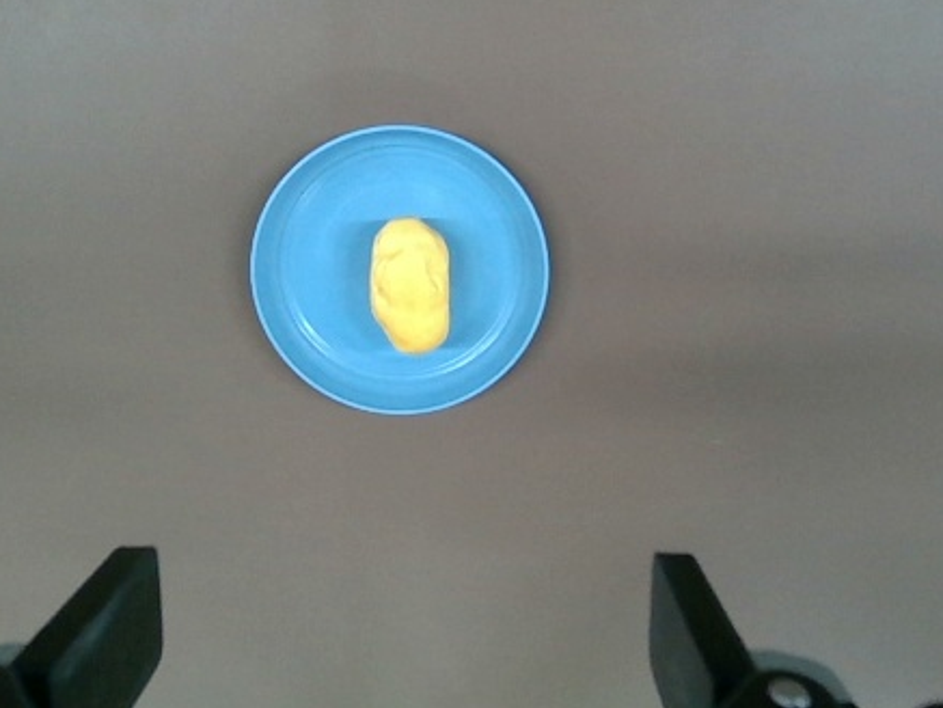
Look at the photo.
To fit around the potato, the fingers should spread five centimetres.
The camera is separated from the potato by fifty-three centimetres.
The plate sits fifty-seven centimetres from the camera.
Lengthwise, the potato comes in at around nine centimetres.
